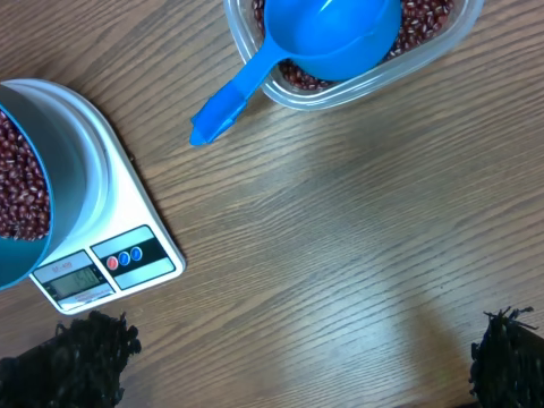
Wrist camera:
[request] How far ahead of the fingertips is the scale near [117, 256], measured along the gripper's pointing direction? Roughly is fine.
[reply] Approx. 0.23 m.
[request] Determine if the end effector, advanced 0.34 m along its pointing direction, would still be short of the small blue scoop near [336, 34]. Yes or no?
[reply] No.
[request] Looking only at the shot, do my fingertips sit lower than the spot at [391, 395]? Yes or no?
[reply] No.
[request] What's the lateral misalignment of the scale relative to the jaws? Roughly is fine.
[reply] 0.19 m to the left.
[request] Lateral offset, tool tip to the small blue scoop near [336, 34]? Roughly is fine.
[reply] 0.02 m to the right.
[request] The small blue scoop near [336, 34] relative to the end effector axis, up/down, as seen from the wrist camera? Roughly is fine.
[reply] 0.07 m up.
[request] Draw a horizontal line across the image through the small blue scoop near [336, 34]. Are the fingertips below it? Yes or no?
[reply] Yes.
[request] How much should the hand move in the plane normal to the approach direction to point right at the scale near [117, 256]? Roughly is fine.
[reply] 0.19 m to the left, 0.12 m down.
